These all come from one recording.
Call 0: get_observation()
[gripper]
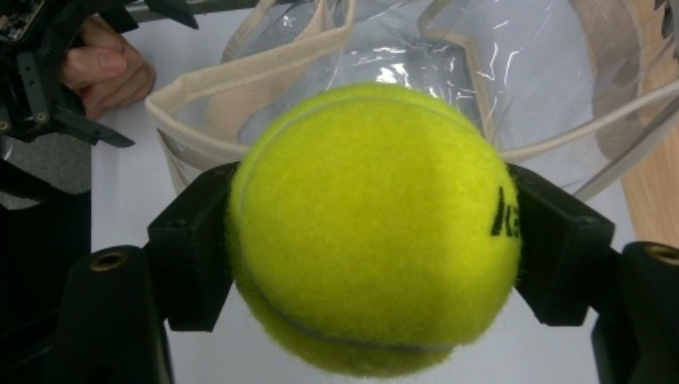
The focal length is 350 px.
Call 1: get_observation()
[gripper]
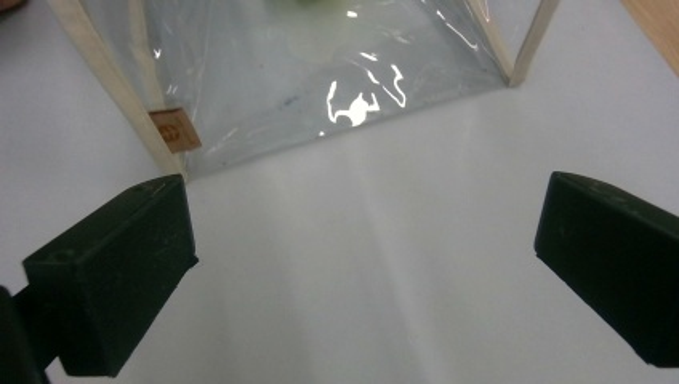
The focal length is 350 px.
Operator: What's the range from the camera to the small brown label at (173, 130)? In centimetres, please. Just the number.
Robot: 19.3
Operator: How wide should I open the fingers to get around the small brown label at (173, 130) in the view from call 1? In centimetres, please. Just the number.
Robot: 1.7
